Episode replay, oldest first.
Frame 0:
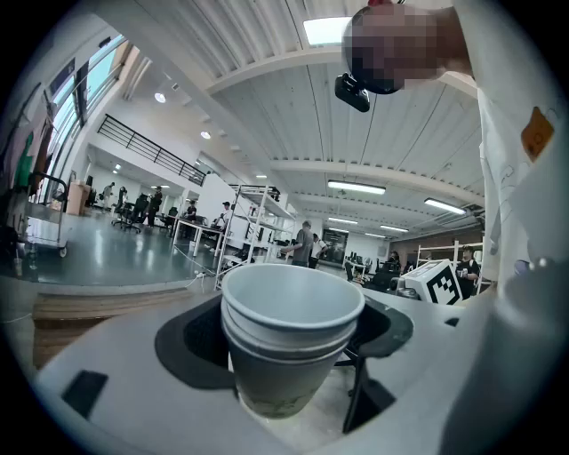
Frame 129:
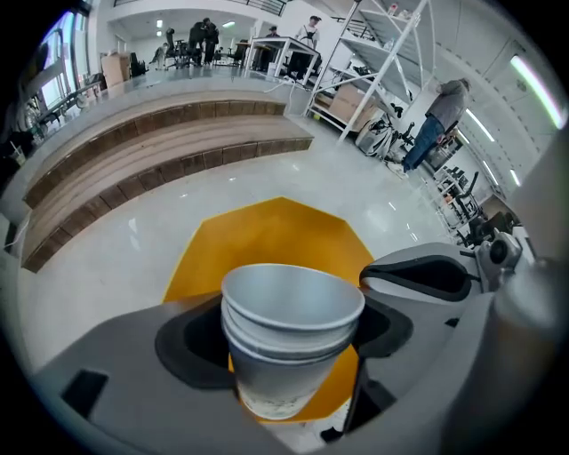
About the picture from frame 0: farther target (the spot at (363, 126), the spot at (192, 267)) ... The spot at (192, 267).
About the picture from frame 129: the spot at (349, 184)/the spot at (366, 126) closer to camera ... The spot at (349, 184).
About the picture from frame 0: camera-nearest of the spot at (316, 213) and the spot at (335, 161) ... The spot at (335, 161).
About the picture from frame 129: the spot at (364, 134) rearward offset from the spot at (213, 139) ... 0.68 m.
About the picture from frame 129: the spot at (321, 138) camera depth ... 1.06 m.
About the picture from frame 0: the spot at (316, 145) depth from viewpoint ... 2.19 m.
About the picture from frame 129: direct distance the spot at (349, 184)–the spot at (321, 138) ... 0.60 m.
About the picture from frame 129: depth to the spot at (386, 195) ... 0.90 m.
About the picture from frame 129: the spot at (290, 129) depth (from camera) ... 0.73 m.
